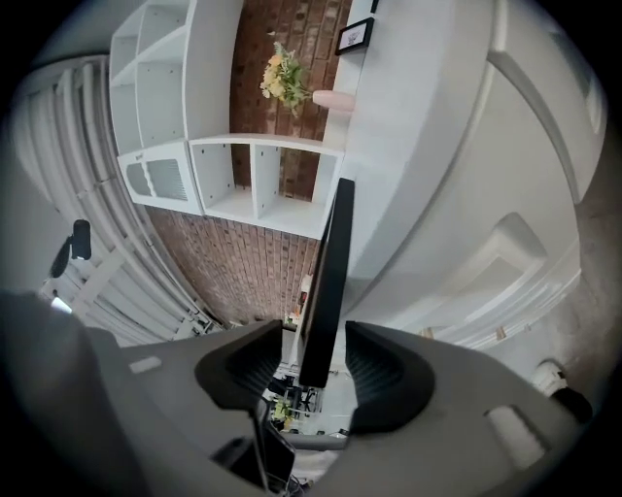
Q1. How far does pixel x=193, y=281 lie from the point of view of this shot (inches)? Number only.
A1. 67.4

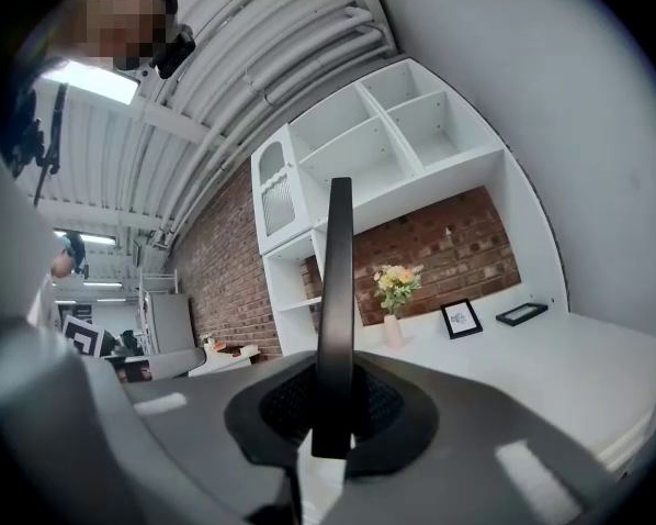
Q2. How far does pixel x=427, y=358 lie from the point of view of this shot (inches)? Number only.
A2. 15.0

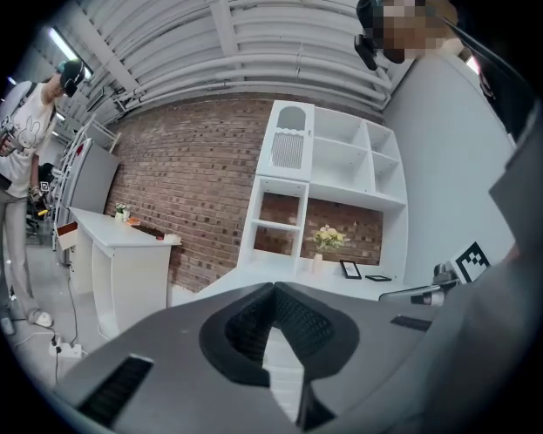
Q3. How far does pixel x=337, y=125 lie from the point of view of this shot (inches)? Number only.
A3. 33.2

